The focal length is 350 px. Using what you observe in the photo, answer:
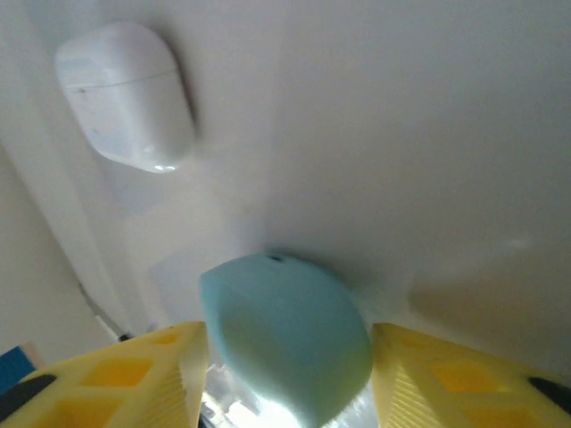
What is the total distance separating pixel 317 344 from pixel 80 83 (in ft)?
0.348

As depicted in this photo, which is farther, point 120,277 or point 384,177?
point 120,277

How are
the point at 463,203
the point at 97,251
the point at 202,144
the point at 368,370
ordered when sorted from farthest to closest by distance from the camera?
the point at 97,251 → the point at 202,144 → the point at 368,370 → the point at 463,203

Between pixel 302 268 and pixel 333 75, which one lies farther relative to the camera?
pixel 302 268

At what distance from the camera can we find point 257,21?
0.076 m

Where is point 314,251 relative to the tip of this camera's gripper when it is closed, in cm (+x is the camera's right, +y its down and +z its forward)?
(0.7, -2.3, 0.5)

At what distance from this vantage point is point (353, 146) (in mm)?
73

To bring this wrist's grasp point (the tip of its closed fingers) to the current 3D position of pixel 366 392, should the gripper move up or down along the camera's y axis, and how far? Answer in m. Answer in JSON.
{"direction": "down", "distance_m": 0.025}

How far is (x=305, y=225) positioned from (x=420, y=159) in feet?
0.132

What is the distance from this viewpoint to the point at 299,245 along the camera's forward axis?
0.339 feet

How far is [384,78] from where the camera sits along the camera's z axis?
0.203 ft

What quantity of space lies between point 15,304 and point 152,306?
0.478m

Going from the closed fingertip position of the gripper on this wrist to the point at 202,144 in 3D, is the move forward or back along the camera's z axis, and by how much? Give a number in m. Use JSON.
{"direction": "forward", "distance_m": 0.022}

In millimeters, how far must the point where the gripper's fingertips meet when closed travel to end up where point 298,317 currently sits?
18

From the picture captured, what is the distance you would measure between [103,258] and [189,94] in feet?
0.964

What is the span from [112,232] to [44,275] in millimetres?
475

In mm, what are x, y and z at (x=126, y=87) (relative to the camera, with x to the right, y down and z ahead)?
(-42, -34, 94)

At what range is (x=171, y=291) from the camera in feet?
0.733

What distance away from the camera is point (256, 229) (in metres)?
0.116

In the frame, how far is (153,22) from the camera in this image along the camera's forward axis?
104 mm

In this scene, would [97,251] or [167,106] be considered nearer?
[167,106]

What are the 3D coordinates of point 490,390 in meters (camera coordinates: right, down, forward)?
(0.037, 0.032, 0.062)

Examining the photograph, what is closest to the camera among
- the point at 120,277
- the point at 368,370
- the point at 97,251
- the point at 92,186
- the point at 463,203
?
the point at 463,203

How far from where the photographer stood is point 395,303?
0.086 m

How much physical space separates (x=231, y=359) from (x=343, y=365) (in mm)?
31

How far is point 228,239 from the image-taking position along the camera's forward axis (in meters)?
0.133

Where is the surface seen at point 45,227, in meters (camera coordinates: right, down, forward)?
(-0.420, 0.027, 0.612)
